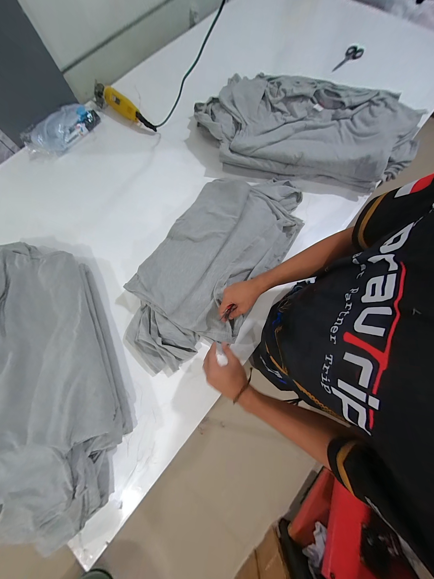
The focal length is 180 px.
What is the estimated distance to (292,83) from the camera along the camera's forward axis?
63.8 cm

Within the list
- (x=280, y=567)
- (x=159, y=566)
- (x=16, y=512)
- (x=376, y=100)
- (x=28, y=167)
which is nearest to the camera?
(x=16, y=512)

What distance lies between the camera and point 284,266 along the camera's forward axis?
462mm

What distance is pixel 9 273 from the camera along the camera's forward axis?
492 millimetres

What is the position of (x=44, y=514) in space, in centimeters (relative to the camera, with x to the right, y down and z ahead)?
(-36.4, 47.3, 38.9)

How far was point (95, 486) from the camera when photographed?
444mm

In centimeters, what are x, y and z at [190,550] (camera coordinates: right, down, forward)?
(-16.8, 167.6, 118.5)

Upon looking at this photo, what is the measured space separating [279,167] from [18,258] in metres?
0.863

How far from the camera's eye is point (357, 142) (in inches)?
24.24

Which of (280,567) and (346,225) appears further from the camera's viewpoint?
(280,567)

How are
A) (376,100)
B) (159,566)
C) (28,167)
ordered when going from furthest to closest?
(159,566) > (28,167) > (376,100)

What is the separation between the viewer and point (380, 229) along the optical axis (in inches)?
13.75

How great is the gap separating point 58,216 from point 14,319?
42.3 centimetres

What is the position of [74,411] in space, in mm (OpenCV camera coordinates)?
(-334, 284, 432)

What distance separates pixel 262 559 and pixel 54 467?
1.337 metres

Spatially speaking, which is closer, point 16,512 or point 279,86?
point 16,512

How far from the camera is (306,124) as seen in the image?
65.2 cm

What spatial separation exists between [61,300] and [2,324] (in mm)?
127

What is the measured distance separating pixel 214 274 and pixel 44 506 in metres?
0.638

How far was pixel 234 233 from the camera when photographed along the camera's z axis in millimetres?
595

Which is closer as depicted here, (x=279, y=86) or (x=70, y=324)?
(x=70, y=324)

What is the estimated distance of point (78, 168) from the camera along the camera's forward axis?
0.753m

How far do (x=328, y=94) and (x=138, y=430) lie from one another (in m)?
1.207
